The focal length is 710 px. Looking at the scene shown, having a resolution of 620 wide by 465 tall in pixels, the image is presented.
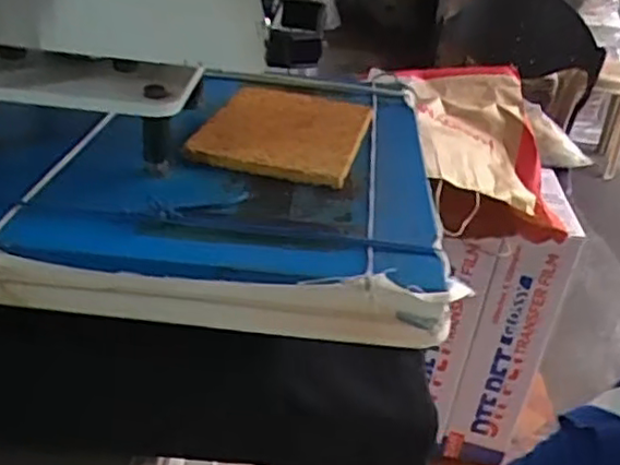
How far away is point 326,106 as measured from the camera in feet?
2.36

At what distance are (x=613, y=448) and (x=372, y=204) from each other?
27.5cm

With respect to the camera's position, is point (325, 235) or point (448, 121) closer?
point (325, 235)

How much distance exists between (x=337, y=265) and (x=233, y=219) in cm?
9.1

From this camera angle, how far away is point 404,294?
46.5 centimetres

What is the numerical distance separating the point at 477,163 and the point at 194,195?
0.83m

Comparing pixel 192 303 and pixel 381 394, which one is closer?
pixel 192 303

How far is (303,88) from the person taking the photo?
0.75m

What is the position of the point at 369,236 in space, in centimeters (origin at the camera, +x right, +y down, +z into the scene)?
(4.3, 0.3, 51.5)

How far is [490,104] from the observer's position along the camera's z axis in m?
1.38

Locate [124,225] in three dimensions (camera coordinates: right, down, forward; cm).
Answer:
(-13.1, -0.5, 50.2)

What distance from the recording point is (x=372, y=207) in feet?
1.80

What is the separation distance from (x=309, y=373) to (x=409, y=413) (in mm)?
85

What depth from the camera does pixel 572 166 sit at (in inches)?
75.05

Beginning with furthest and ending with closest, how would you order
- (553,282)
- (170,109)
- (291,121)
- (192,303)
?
1. (553,282)
2. (291,121)
3. (170,109)
4. (192,303)

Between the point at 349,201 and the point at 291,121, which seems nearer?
the point at 349,201

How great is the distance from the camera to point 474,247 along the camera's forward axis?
1348 mm

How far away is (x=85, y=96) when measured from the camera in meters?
0.53

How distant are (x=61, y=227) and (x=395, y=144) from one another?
32.5cm

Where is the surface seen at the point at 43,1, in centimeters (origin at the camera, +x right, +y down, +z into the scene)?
(-19.5, -16.9, 51.8)

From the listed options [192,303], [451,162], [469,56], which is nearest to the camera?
[192,303]

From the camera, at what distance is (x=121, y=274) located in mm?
472

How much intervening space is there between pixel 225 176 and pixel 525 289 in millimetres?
998
